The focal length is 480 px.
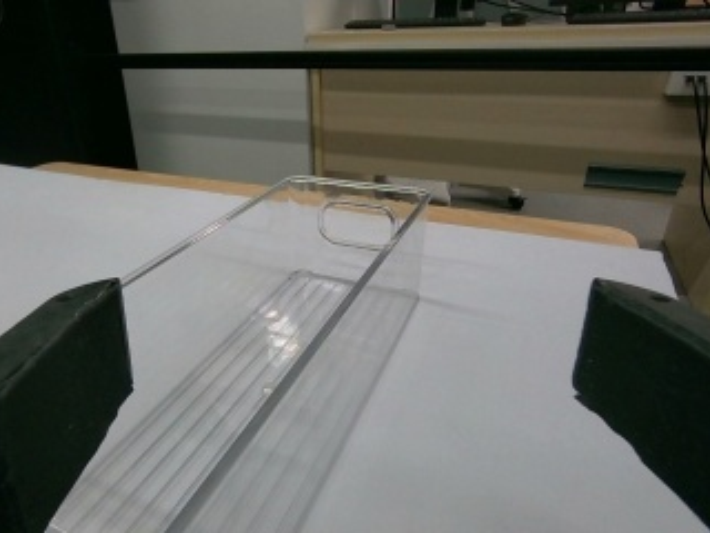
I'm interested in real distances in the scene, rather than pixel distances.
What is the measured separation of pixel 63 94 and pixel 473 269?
1.548 metres

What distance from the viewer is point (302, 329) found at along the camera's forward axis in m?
0.291

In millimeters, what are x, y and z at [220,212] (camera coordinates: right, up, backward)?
(-133, 54, -467)

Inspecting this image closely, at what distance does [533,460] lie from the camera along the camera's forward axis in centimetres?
20.9

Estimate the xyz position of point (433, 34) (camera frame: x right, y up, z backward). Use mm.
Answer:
(213, 637, -1346)

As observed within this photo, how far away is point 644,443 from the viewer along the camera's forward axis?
0.283ft

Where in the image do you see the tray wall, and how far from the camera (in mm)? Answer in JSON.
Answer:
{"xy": [205, 367], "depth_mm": 257}

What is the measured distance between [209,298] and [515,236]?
0.873ft

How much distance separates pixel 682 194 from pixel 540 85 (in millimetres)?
454

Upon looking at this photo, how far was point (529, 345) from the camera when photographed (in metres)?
0.280

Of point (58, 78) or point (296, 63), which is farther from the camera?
point (58, 78)

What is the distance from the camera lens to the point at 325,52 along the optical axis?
3.766 feet

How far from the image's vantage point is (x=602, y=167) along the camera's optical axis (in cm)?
135.3

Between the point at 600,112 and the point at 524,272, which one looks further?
the point at 600,112

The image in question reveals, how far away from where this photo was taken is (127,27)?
5.190 feet

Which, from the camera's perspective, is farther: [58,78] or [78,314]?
[58,78]

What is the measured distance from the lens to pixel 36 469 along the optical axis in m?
0.060

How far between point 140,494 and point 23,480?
15.2cm
